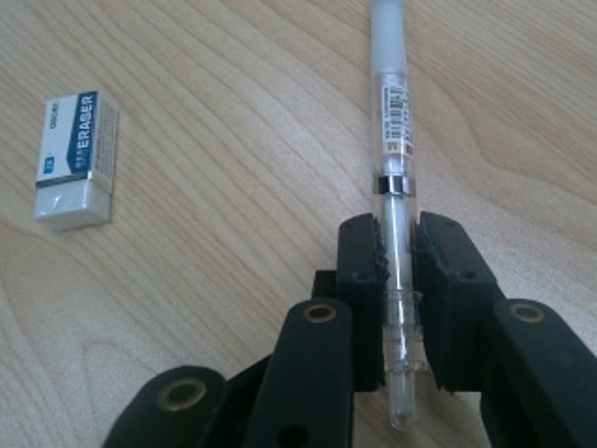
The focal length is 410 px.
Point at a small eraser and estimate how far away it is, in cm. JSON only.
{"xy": [81, 124], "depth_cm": 12.7}
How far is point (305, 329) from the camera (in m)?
0.064
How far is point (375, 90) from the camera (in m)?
0.116
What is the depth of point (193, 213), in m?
0.126
